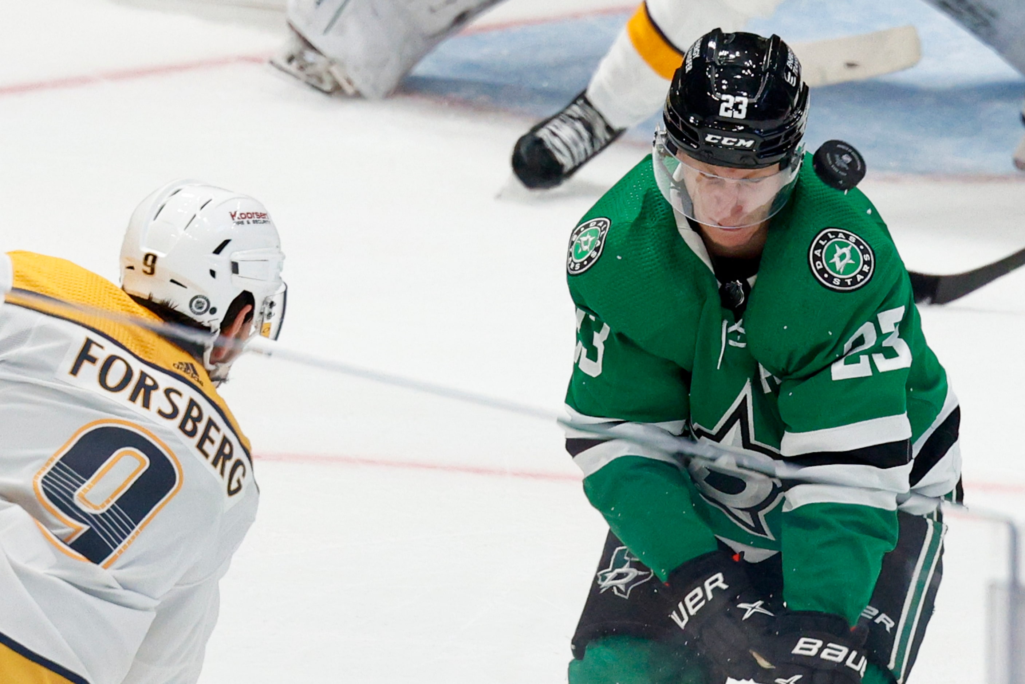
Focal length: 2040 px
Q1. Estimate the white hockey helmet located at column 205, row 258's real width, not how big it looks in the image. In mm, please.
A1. Around 214 mm

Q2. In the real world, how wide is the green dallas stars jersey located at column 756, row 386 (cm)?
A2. Around 61.6 cm

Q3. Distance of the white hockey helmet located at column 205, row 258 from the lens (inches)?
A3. Around 128.2 in

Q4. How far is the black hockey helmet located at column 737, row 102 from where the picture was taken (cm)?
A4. Around 277.7 cm

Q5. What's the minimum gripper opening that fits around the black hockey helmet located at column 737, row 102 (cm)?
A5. Around 20.2 cm

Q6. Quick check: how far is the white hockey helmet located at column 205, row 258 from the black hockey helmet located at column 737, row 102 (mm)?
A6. Around 950 mm

